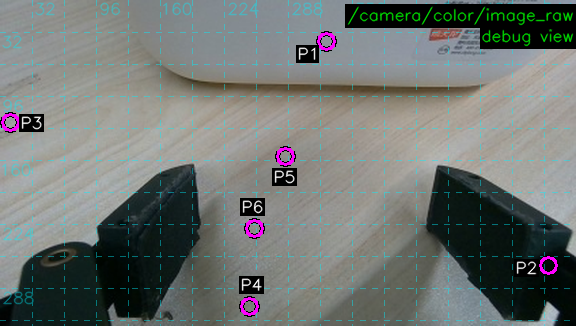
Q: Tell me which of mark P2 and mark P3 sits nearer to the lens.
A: Mark P2.
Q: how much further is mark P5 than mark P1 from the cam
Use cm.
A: 2.1 cm.
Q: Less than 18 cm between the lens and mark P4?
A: Yes.
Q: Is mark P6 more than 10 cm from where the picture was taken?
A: Yes.
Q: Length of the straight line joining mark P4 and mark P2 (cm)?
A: 9.7 cm.
